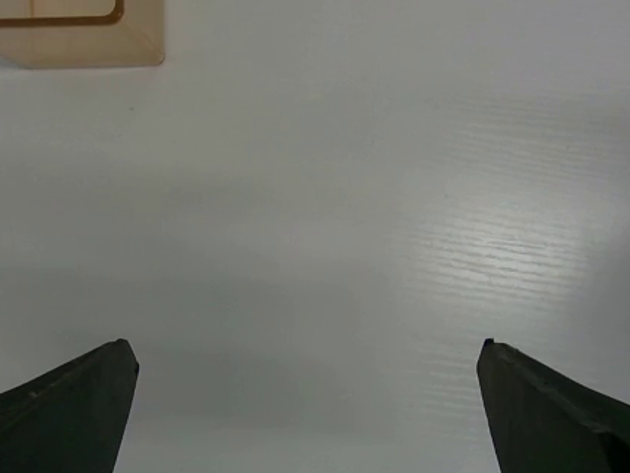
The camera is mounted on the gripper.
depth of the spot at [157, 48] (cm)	27.6
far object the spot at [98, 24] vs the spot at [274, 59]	spot at [274, 59]
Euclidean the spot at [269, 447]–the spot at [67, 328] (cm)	11.8
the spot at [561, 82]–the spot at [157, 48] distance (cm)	19.1
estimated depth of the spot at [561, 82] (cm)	27.9
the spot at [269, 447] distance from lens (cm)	28.2
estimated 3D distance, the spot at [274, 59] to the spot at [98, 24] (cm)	8.7
